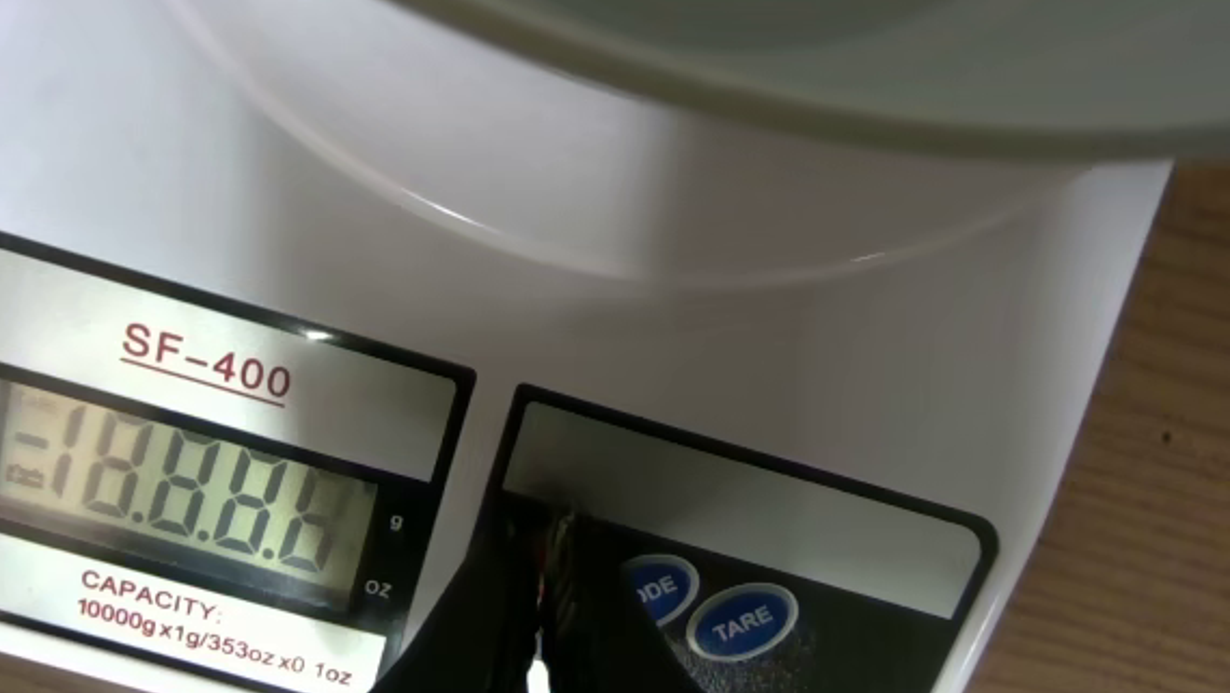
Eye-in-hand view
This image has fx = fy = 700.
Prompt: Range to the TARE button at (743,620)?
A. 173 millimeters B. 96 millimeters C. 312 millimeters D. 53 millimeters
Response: B. 96 millimeters

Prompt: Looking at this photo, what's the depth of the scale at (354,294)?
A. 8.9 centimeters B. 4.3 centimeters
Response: A. 8.9 centimeters

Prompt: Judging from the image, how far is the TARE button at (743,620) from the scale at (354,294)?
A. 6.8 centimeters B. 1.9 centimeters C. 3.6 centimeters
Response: A. 6.8 centimeters

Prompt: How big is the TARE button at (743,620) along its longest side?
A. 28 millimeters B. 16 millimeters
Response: B. 16 millimeters

